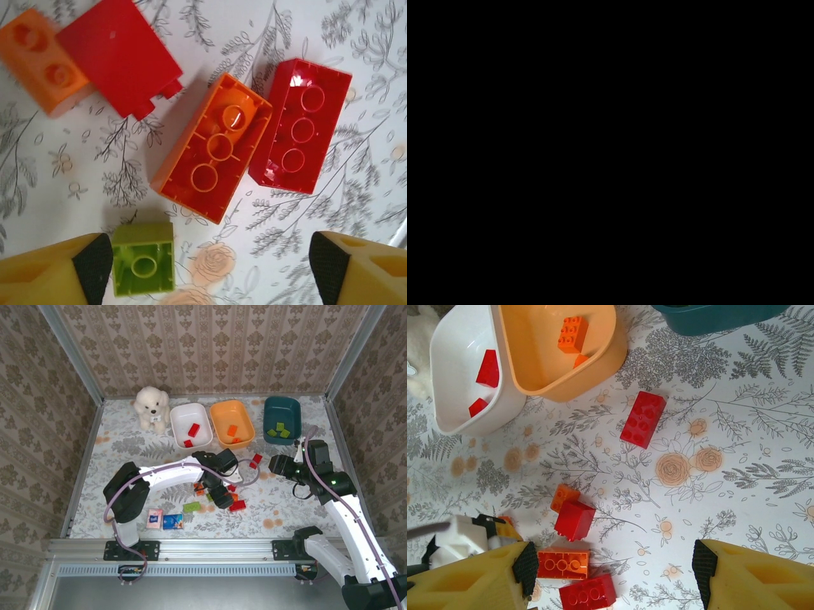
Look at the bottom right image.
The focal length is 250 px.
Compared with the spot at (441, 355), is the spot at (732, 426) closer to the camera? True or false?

true

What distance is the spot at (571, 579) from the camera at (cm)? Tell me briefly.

About 29.6 cm from the camera.

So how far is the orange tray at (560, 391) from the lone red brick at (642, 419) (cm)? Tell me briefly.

My estimate is 11.4 cm.

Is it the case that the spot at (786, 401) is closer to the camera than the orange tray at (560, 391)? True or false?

true

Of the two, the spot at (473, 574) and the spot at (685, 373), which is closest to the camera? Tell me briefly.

The spot at (473, 574) is nearer the lens.

